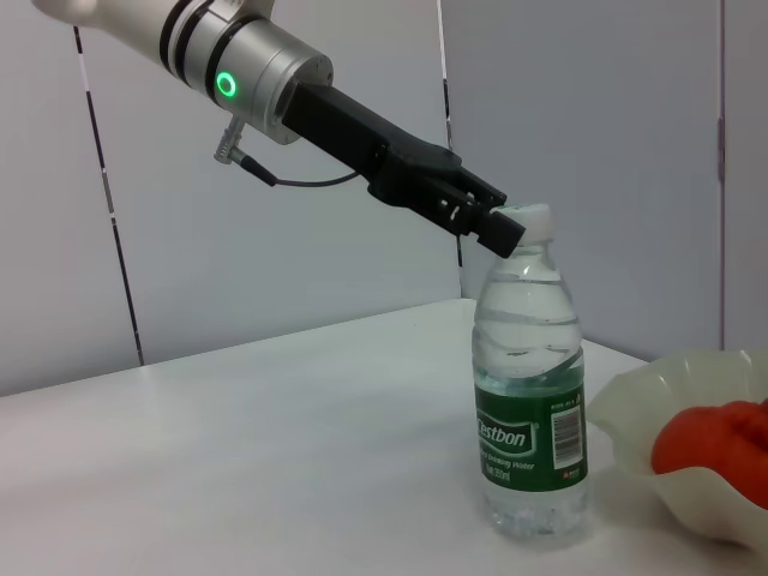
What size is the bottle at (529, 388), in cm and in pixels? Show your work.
True span ≈ 18.2 cm
Opposite edges: (517, 209), (540, 536)
Span in the image = √((540 − 517)² + (536 − 209)²) = 328 px
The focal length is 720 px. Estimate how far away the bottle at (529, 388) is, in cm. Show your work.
Depth = focal length × true span ÷ span in the image = 720 × 18.2 ÷ 328 = 40.0 cm
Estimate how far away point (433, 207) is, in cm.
38.3
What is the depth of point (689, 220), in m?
0.587
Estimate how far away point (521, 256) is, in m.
0.374
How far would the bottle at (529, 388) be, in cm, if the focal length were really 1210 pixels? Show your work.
Depth = focal length × true span ÷ span in the image = 1210 × 18.2 ÷ 328 = 67.1 cm
